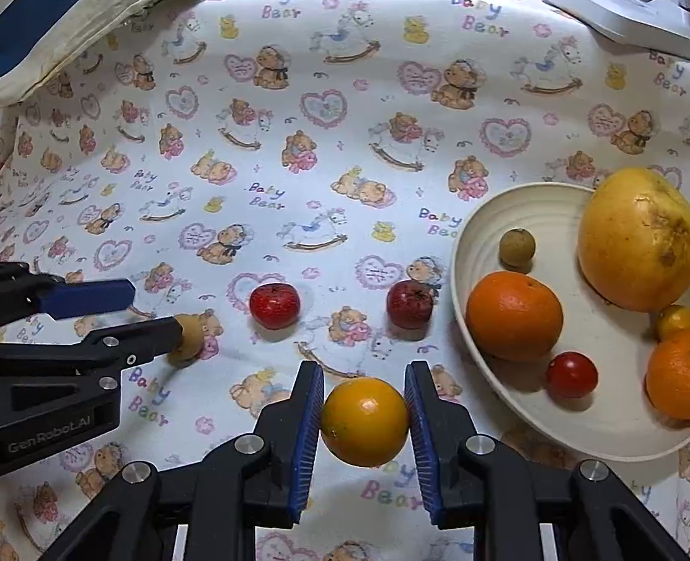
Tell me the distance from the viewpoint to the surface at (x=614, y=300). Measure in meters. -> 0.183 m.
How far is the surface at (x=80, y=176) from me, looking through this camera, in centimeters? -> About 32.8 cm from the camera.
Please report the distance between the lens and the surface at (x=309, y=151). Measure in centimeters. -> About 28.5 cm.
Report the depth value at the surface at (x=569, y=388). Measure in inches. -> That's 6.1 in.
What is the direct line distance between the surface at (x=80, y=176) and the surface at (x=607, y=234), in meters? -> It's about 0.467 m.
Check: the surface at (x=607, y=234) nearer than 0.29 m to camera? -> Yes
